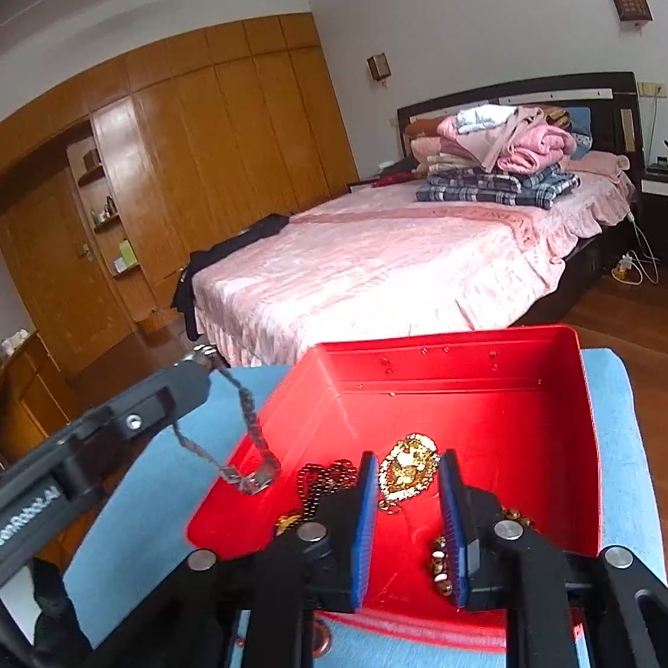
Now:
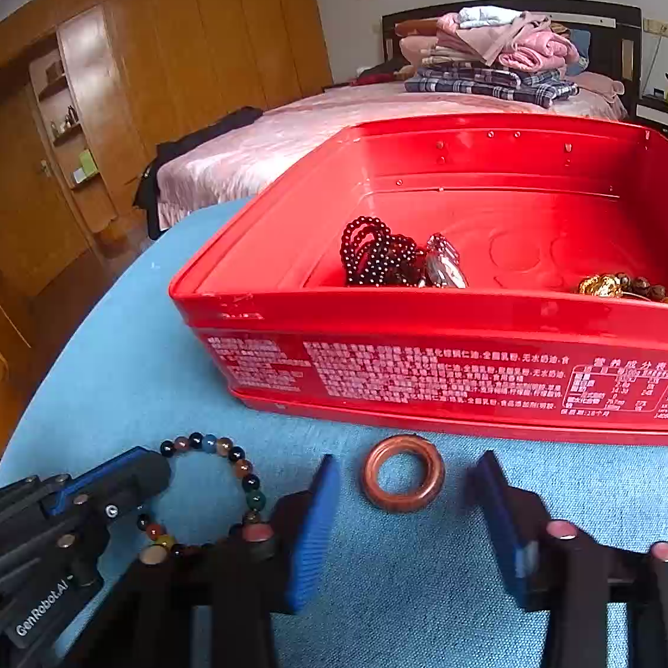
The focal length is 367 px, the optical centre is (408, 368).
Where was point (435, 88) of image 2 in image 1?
[443, 197]
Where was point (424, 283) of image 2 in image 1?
hidden
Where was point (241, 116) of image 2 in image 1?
[269, 224]
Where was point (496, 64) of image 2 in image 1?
[495, 169]
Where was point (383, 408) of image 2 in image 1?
hidden
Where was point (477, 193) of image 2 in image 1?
[420, 398]
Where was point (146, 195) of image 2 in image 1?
[183, 300]
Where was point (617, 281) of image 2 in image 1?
hidden
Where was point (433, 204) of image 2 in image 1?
[384, 412]
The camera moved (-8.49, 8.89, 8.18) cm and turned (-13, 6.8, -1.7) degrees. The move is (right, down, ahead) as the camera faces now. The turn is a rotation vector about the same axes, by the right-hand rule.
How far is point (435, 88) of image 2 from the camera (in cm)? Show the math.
Match in image 1: (443, 197)
Lens distortion: too large to triangulate
Depth by eye ≈ 105.0 cm
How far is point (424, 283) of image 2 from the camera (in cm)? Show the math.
Match in image 1: hidden, so can't triangulate
Depth by eye ≈ 16.5 cm
